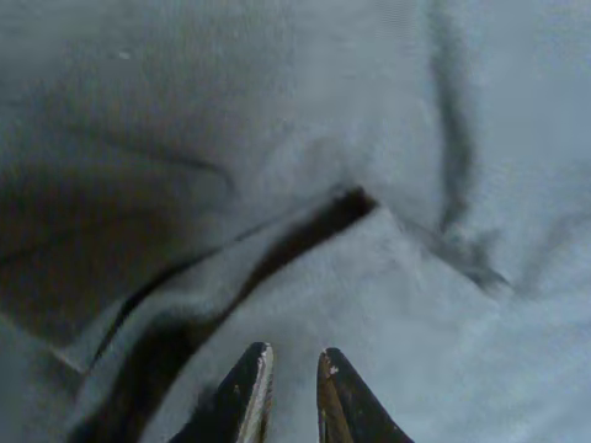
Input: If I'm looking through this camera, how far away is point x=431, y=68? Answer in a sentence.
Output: From where the picture was taken, point x=431, y=68 is about 160 mm away.
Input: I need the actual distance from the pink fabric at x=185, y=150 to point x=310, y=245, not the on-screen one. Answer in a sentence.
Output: I don't see any pink fabric in this image.
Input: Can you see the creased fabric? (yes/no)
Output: yes
